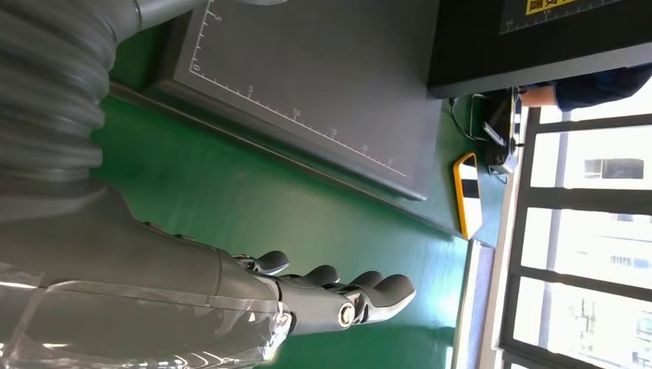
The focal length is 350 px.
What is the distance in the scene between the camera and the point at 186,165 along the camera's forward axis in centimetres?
30.3

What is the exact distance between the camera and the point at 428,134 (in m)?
0.475

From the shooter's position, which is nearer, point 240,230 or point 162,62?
point 162,62

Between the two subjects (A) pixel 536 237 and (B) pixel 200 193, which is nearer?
(B) pixel 200 193

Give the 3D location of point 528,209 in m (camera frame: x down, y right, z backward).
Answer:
(0.233, 1.911, -3.240)

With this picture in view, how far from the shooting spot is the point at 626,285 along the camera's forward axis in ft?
8.319

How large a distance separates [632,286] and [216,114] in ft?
10.907

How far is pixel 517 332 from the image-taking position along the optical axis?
9.632 ft

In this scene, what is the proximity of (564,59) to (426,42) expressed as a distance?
0.170 metres

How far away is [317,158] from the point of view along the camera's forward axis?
35.4 cm

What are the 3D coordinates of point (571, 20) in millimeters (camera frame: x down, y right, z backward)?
(-167, 249, -347)

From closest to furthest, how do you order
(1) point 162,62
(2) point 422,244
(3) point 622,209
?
1. (1) point 162,62
2. (2) point 422,244
3. (3) point 622,209

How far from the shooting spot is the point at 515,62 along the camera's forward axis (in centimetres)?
38.2

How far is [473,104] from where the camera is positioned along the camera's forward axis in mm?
655

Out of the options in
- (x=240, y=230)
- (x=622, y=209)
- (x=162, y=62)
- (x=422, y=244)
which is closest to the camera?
(x=162, y=62)

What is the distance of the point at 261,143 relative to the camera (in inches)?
13.00

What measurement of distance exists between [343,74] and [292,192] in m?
0.137

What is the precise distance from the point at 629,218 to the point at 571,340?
1051mm

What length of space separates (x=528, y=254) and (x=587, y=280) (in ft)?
1.564

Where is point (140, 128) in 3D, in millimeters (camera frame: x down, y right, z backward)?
(-45, -148, -275)

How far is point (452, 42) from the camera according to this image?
45.1 cm

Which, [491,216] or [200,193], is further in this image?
[491,216]

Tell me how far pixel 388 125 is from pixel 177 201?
245 mm
